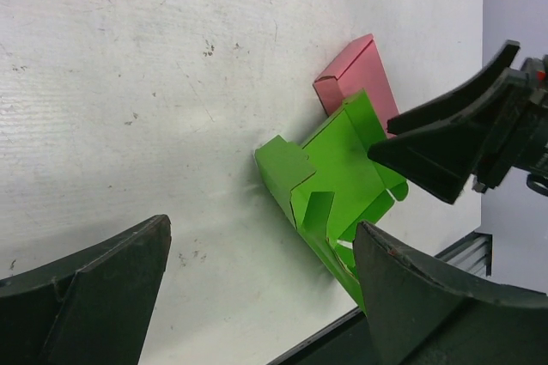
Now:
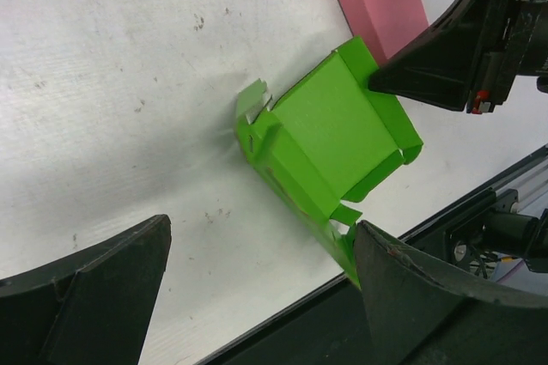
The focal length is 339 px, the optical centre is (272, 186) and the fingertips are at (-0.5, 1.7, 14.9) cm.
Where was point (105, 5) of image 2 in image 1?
[116, 5]
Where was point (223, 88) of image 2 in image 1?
[222, 121]
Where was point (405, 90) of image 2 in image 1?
[402, 168]
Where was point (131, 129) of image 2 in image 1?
[116, 142]
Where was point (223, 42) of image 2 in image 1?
[229, 74]
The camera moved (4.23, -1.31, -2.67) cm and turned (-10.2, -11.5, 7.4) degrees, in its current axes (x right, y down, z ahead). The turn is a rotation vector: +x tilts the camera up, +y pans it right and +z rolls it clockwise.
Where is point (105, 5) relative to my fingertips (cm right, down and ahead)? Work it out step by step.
In image 1: (116, 5)
Lens distortion: small
Without the rotation = (116, 5) rotated by (10.2, 11.5, -7.4) degrees = (154, -43)
Shift in x = 154 - 105 = 49 px
Pixels from centre = 154 - 272 = -118 px
Depth = (focal length * move right - pixels from centre * move ahead) / shift = (339 * 4.23 - (-118) * (-2.67)) / 49 = (1433.97 - 315.06) / 49 = 1118.91 / 49 = 22.8 cm
Right of the camera: about -11.4 cm
Down from the camera: about -12.3 cm
Offset = (right, down, depth) - fingertips = (-11.4, -12.3, 22.8) - (-0.5, 1.7, 14.9) = (-10.9, -14.0, 7.9) cm
Between the fingers? no
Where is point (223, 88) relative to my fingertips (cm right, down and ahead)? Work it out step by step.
In image 1: (222, 121)
Lens distortion: small
Without the rotation = (222, 121) rotated by (10.2, 11.5, -7.4) degrees = (277, 60)
Shift in x = 277 - 223 = 54 px
Pixels from centre = 277 - 272 = 5 px
Depth = (focal length * move right - pixels from centre * move ahead) / shift = (339 * 4.23 - 5 * (-2.67)) / 54 = (1433.97 - (-13.35)) / 54 = 1447.32 / 54 = 26.8 cm
Right of the camera = (x - centre x) * depth / focal length = (223 - 272) * 26.8 / 339 = -3.9 cm
Down from the camera = (y - centre y) * depth / focal length = (88 - 186) * 26.8 / 339 = -7.7 cm
Offset = (right, down, depth) - fingertips = (-3.9, -7.7, 26.8) - (-0.5, 1.7, 14.9) = (-3.4, -9.4, 11.9) cm
Between the fingers? no
